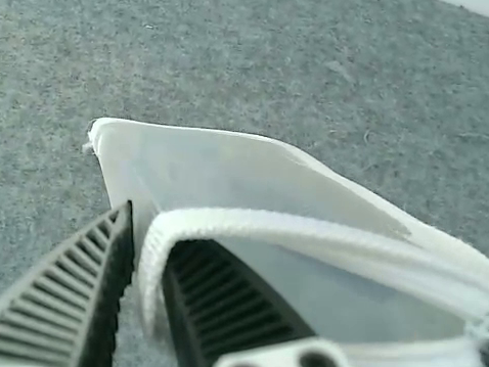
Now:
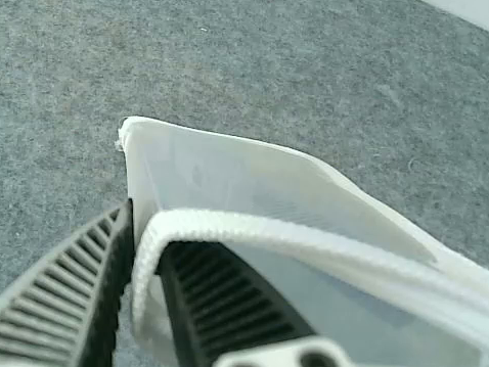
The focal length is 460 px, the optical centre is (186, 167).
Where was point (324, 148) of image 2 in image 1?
[280, 130]
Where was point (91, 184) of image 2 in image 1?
[49, 194]
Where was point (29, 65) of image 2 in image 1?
out of view
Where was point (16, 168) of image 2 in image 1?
out of view
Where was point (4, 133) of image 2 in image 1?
out of view
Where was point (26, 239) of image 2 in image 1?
out of view
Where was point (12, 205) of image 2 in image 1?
out of view
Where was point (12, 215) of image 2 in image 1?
out of view
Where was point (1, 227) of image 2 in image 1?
out of view
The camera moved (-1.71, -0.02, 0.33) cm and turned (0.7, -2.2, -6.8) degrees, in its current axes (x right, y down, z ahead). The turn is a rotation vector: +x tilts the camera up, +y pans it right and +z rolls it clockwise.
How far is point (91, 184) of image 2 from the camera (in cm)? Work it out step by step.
Match in image 1: (49, 194)
Lens distortion: small
Corrected for the turn = (49, 194) rotated by (-0.7, 2.2, 6.8) degrees = (65, 184)
Shift in x = 65 - 91 = -26 px
Pixels from centre = 65 - 186 = -121 px
Depth = (focal length × move right - pixels from centre × move ahead) / shift = (460 × (-1.71) - (-121) × 0.33) / (-26) = (-786.6 - (-39.93)) / (-26) = -746.67 / (-26) = 28.7 cm
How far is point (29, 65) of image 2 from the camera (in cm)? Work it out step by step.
Match in image 1: out of view, so can't triangulate
Estimated depth ≈ 32.2 cm
